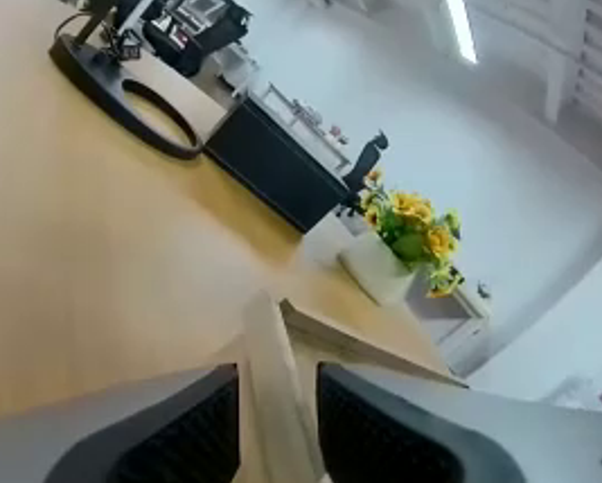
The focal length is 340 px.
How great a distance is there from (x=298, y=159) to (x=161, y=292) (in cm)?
30.9

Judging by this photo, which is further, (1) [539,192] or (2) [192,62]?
(1) [539,192]

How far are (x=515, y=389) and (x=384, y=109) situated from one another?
3.708 metres

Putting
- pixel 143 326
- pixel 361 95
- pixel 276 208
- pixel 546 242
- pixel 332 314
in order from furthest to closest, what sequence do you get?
pixel 361 95 → pixel 546 242 → pixel 276 208 → pixel 332 314 → pixel 143 326

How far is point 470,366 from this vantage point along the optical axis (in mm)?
3482

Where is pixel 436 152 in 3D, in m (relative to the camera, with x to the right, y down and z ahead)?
(1.706, -1.079, 4.006)

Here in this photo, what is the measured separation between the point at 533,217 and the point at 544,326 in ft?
3.899

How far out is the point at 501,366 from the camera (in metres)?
3.056

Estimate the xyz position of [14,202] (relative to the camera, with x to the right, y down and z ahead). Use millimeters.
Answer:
(-161, -17, 156)

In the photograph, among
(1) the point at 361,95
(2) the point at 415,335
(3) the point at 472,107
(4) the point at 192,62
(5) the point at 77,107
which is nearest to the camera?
(5) the point at 77,107

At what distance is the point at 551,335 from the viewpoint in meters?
2.857

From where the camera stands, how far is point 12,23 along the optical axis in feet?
0.830

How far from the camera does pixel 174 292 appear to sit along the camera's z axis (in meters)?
0.223

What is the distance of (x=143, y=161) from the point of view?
30.7cm

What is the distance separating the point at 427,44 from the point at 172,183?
5.195 m

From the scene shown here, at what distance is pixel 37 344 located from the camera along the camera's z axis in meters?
0.125

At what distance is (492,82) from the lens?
12.281 feet

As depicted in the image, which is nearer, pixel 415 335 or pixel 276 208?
pixel 276 208

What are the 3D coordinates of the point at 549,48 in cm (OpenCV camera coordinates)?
(238.9, -172.7, 249.7)

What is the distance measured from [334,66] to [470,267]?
3.573 meters

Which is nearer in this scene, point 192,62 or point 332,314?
point 332,314

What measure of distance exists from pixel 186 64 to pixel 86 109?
2981 mm

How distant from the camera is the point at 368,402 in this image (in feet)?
0.282
